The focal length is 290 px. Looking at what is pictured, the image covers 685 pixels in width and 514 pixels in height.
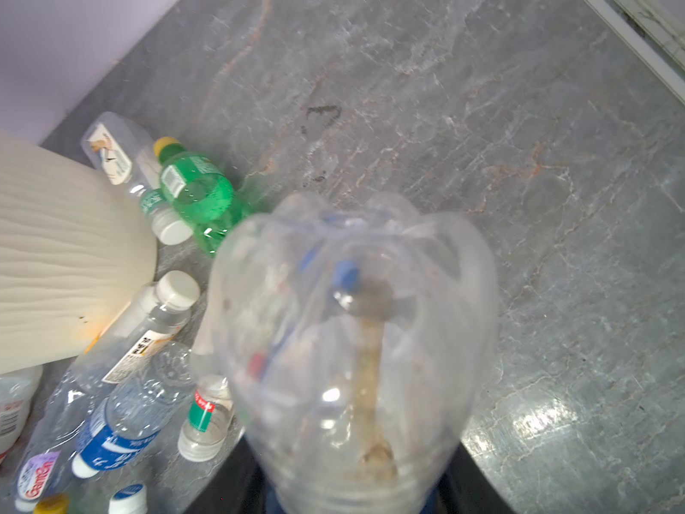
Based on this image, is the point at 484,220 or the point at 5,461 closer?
the point at 484,220

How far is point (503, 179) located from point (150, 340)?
0.366 m

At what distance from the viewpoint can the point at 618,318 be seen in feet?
0.667

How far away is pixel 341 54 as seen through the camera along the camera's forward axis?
30.4 cm

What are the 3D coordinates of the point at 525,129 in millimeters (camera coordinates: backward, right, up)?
(-235, 153, 100)

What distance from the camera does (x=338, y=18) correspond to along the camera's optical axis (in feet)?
1.016

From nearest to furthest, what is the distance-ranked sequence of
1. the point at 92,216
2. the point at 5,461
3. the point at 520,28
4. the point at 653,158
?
1. the point at 653,158
2. the point at 520,28
3. the point at 92,216
4. the point at 5,461

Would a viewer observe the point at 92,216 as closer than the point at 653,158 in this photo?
No

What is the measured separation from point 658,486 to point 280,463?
26.8cm

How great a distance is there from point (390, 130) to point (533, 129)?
0.120m

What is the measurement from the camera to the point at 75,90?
1.540ft

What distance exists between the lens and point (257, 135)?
1.089 feet

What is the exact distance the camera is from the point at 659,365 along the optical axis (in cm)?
19.4

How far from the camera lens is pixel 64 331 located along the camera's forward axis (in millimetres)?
299

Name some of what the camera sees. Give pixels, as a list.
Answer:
- clear bottle (354, 333)

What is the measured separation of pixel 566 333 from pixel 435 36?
26.9 centimetres

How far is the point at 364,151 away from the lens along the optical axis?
283 millimetres

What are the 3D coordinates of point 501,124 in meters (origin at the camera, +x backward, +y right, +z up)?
(-0.242, 0.136, 0.106)
